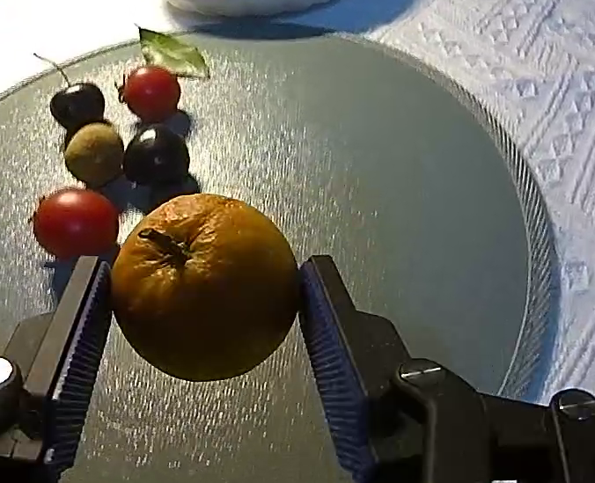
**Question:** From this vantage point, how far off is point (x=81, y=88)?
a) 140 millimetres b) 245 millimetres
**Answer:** b

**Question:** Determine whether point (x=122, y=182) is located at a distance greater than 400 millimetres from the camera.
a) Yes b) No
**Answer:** b

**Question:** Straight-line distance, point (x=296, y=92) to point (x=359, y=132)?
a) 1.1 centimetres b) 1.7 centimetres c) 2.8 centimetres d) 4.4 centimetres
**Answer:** d

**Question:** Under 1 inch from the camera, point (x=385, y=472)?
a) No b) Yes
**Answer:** a

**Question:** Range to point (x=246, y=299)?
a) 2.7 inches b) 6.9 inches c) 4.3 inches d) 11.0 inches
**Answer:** c

